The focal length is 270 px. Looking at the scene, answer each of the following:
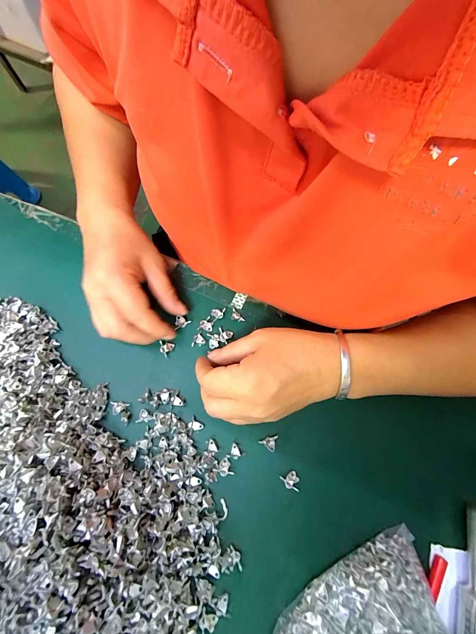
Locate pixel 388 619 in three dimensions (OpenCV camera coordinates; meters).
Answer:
(0.108, 0.217, 0.192)

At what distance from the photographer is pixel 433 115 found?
0.094 m

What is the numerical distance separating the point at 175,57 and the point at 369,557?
349mm

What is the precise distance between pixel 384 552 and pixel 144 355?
0.268 meters

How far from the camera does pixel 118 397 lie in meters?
0.260

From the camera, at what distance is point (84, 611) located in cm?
17.0

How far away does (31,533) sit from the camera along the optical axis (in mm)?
176

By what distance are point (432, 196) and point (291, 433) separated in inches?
8.46

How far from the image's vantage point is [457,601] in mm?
212

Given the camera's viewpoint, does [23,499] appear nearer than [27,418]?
Yes

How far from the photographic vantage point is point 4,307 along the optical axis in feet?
0.904

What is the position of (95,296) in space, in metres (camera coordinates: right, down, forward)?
(-0.119, -0.017, 0.223)

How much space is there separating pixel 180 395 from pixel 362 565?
0.202 meters

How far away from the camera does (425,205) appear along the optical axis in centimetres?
12.1

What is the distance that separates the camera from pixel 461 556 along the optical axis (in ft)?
0.728

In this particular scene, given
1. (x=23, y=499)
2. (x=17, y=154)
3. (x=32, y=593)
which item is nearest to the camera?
(x=32, y=593)

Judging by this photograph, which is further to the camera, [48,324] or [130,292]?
[48,324]

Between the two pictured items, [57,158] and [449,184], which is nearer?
[449,184]

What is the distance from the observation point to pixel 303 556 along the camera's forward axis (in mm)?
223

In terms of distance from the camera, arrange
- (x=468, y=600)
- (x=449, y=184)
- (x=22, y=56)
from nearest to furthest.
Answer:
1. (x=449, y=184)
2. (x=468, y=600)
3. (x=22, y=56)

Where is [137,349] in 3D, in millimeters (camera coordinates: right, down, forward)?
(-104, 34, 278)

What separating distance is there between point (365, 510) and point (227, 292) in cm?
24.3

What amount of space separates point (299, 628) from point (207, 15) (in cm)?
37.0
